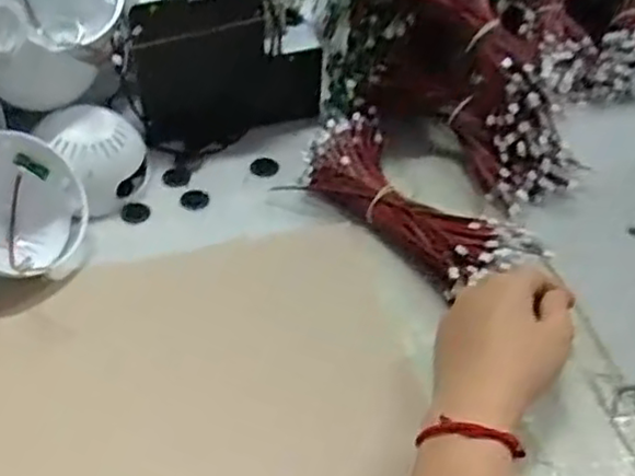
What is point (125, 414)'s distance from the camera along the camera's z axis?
499mm

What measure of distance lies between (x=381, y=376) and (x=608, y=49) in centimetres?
43.9

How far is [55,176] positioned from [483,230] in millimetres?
343

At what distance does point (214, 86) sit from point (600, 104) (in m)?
0.370

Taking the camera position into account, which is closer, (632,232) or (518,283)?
(518,283)

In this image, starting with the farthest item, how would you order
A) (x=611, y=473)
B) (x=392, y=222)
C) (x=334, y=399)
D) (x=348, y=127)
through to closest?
(x=348, y=127) → (x=392, y=222) → (x=334, y=399) → (x=611, y=473)

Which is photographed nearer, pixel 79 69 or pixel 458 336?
pixel 458 336

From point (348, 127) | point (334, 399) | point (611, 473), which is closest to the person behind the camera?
point (611, 473)

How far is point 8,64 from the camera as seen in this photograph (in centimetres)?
58.9

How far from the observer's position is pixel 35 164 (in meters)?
0.580

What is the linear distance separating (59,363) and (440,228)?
0.308 m

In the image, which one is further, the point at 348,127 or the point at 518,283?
the point at 348,127

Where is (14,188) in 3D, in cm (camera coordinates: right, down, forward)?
(-25.7, -4.3, 57.5)

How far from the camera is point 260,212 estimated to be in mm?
650

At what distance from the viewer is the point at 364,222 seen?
61.2 cm

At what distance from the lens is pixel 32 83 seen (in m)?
0.615

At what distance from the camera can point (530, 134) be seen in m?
0.660

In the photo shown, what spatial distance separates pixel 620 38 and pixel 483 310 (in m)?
0.423

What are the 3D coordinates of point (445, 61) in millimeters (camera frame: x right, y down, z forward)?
(106, -153, 688)

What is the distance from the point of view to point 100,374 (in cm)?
51.0

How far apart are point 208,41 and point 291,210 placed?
17.3 cm

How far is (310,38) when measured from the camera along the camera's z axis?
0.715 m

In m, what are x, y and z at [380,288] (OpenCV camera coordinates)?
(0.046, 0.041, 0.575)
